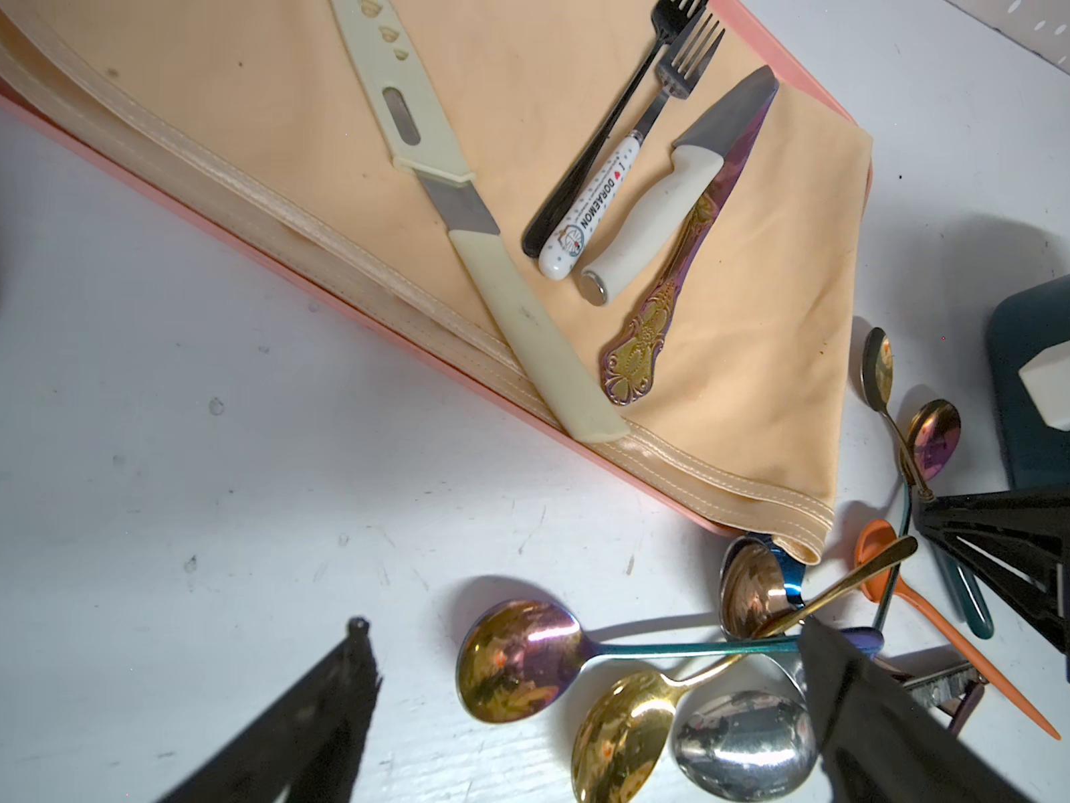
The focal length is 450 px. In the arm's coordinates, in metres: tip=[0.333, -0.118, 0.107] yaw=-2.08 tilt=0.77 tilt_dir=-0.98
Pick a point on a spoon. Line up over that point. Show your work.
Spoon: at (620, 740)
Where the gripper would land: (494, 573)
Gap right in the image ≈ 0.049 m
Gap up in the image ≈ -0.060 m
Image right, in the arm's axes = (cos(yaw), sin(yaw)) = (cos(-2.08), sin(-2.08)) = (-0.487, -0.873)
Image up, in the arm's axes = (-sin(yaw), cos(yaw)) = (0.873, -0.487)
Move = gap right × image right + gap up × image up = 0.049 × (-0.487, -0.873) + (-0.060) × (0.873, -0.487) = (-0.076, -0.014) m
New position = tip + move = (0.333, -0.118) + (-0.076, -0.014) = (0.257, -0.132) m
Distance to move = √((-0.076)² + (-0.014)²) = 0.077 m
Lined up to begin with (within 0.02 m)? 0.077 ≥ 0.02, so no
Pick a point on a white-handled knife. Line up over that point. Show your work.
White-handled knife: at (402, 98)
Where the gripper would land: (494, 573)
Gap right in the image ≈ -0.048 m
Gap up in the image ≈ 0.178 m
Image right, in the arm's axes = (cos(yaw), sin(yaw)) = (cos(-2.08), sin(-2.08)) = (-0.487, -0.873)
Image up, in the arm's axes = (-sin(yaw), cos(yaw)) = (0.873, -0.487)
Move = gap right × image right + gap up × image up = -0.048 × (-0.487, -0.873) + 0.178 × (0.873, -0.487) = (0.179, -0.045) m
New position = tip + move = (0.333, -0.118) + (0.179, -0.045) = (0.512, -0.163) m
Distance to move = √(0.179² + (-0.045)²) = 0.185 m
Lined up to begin with (within 0.02 m)? 0.185 ≥ 0.02, so no
